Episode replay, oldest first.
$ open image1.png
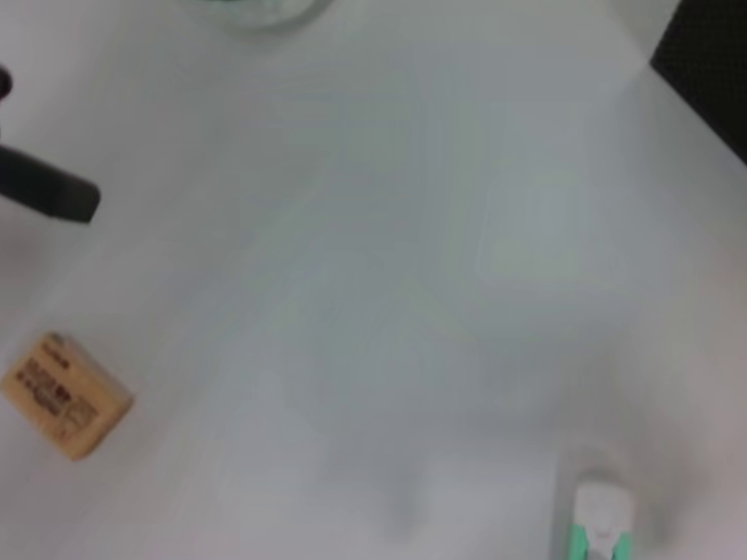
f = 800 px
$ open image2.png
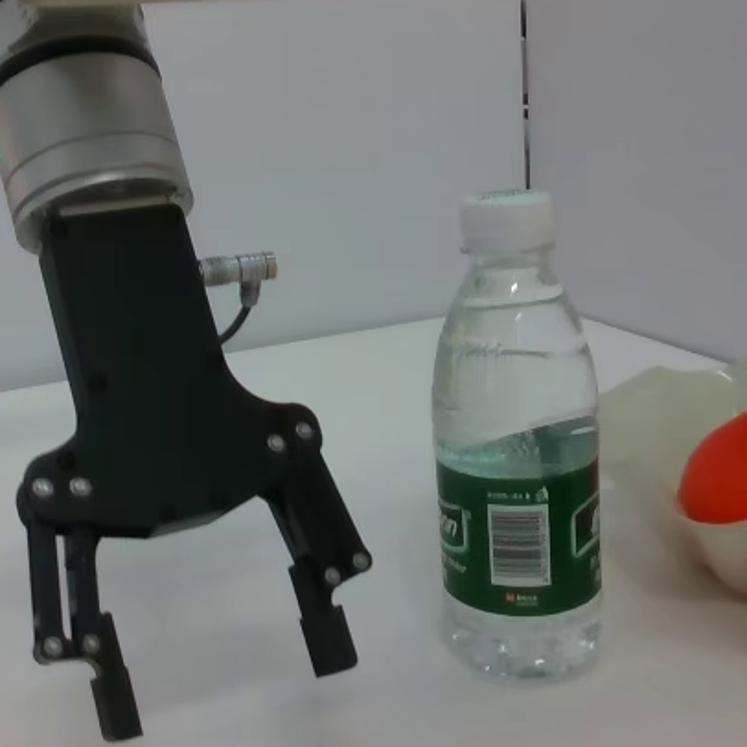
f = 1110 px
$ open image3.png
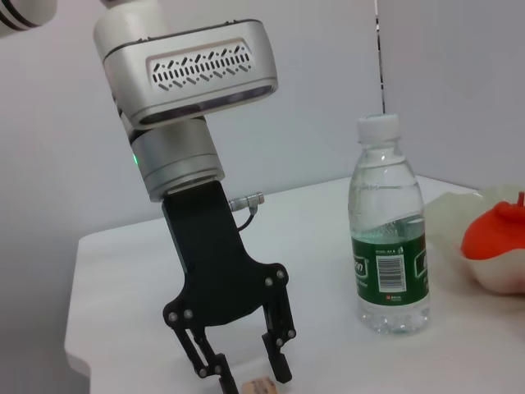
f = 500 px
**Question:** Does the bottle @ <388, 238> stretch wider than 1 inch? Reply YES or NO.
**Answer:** YES

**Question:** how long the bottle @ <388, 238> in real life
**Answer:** Around 6.9 inches long.

